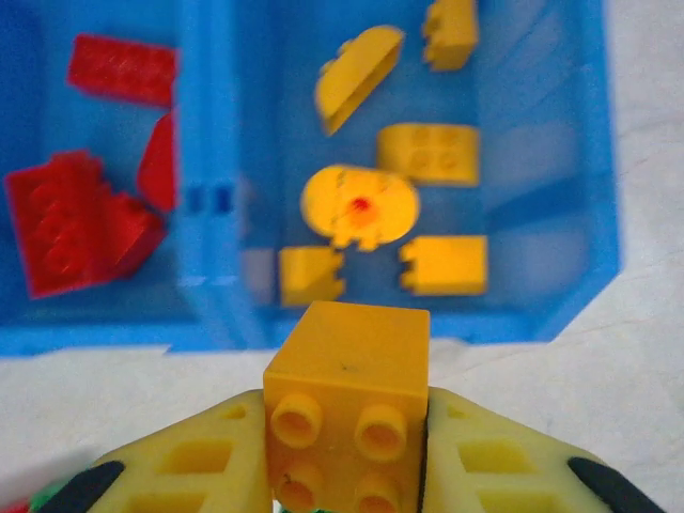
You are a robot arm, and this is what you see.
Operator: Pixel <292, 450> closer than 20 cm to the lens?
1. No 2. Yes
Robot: 2
